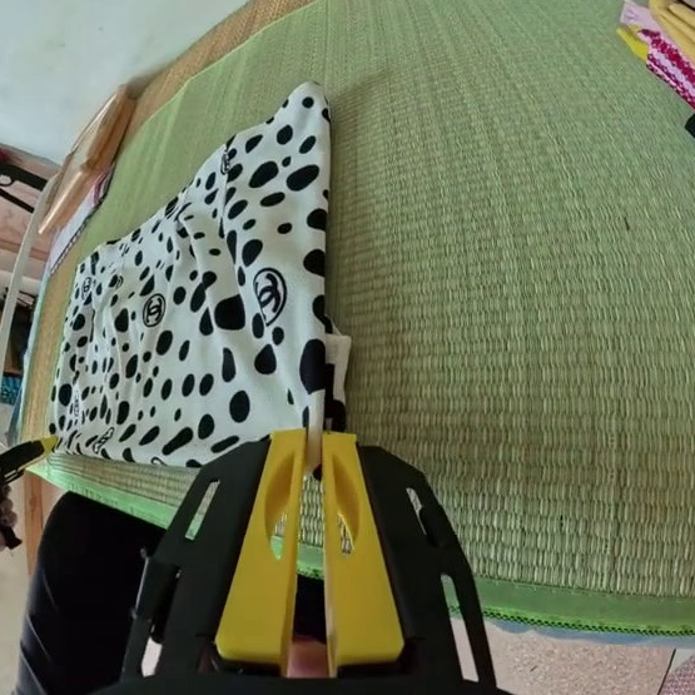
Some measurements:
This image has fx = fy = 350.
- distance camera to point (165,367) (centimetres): 30
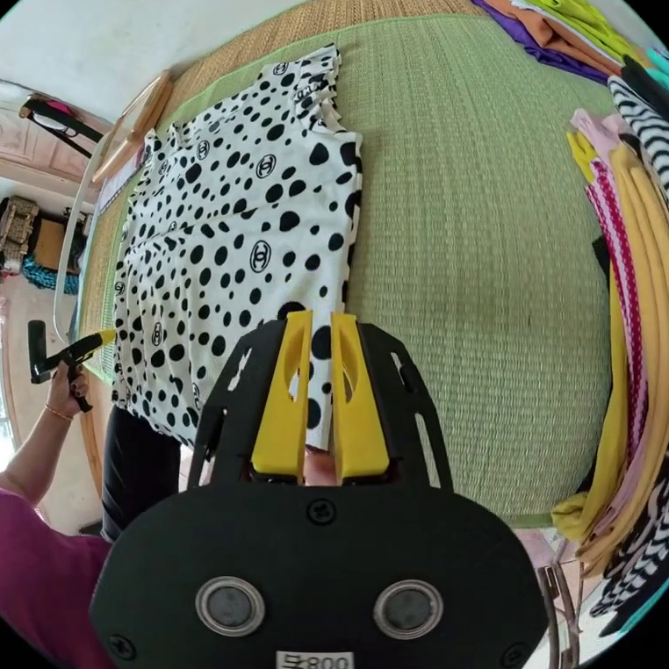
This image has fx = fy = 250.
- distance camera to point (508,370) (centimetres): 17
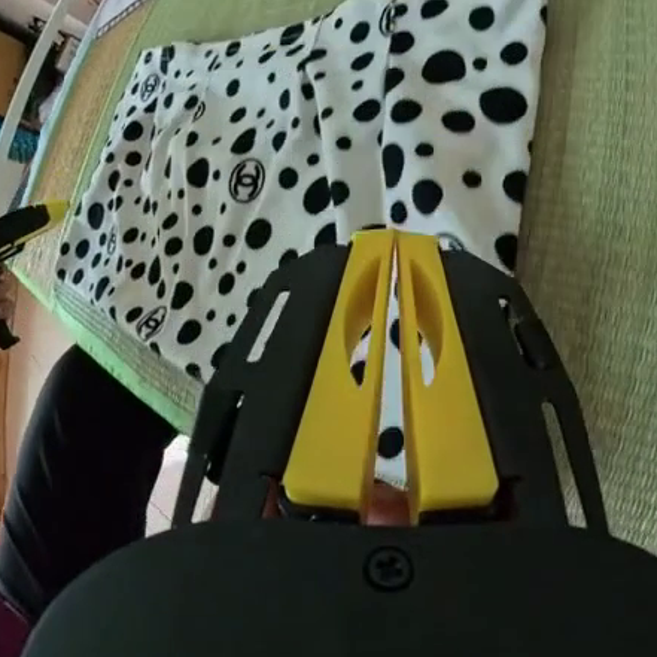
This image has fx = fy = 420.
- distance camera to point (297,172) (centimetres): 30
